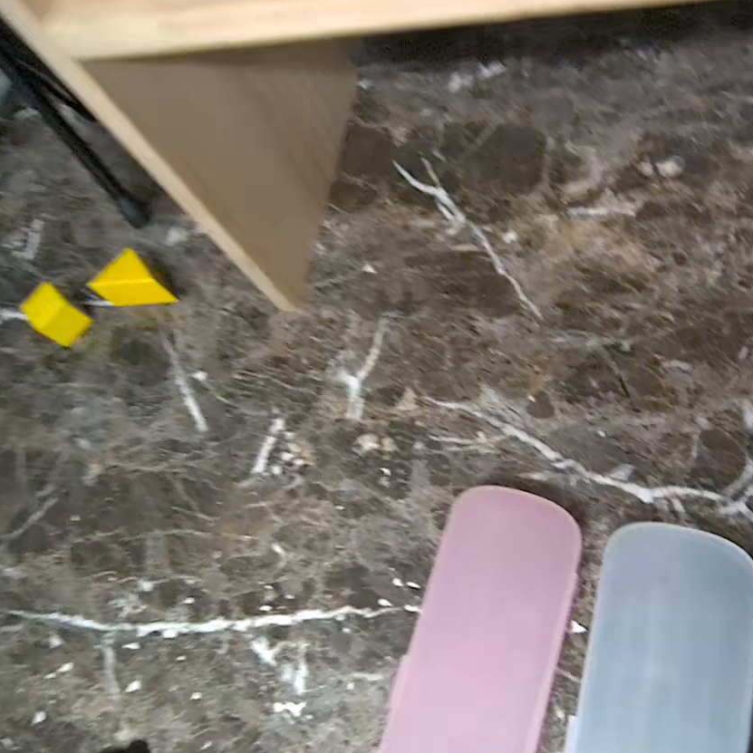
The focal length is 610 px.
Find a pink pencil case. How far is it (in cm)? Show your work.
Location: (471, 667)
Endpoints: (388, 707), (539, 745)
Size in pixels = √((539 - 388)² + (745 - 707)²) = 156 px
True size ≈ 7.8 cm
Depth = focal length · true size / size in pixels = 610 · 7.8 / 156 = 30.5 cm
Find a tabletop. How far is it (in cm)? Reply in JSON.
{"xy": [238, 478], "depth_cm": 40.4}
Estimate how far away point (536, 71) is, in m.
0.45
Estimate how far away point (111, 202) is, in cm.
52.7
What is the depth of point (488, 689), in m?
0.31
